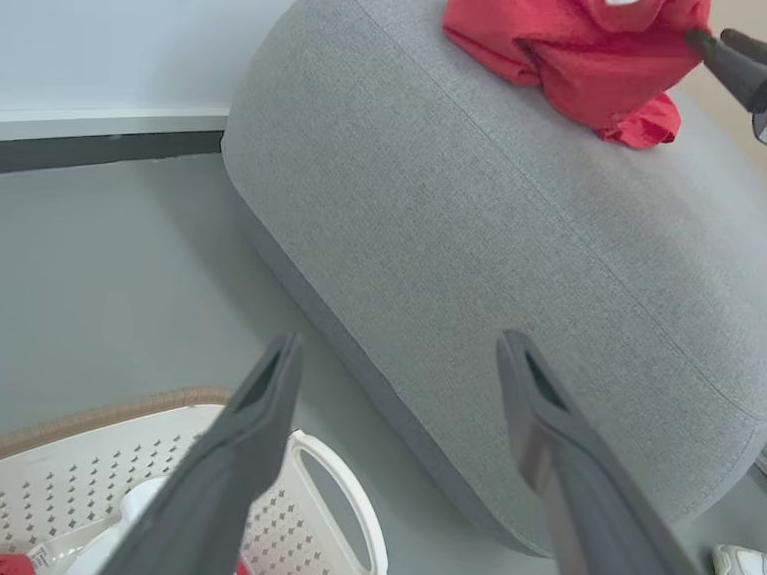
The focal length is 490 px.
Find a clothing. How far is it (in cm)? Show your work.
Position in the image: (603, 54)
Endpoints: (473, 56), (692, 52)
Apparent size = √((692 - 473)² + (56 - 52)²) = 219 px
Actual size ≈ 15.2 cm
Depth = focal length × actual size / apparent size = 490 × 15.2 / 219 = 34.0 cm
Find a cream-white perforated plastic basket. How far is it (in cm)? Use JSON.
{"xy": [8, 494], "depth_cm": 26.1}
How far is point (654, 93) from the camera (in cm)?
34.3
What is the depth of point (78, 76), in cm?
44.7
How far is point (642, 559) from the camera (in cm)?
6.6
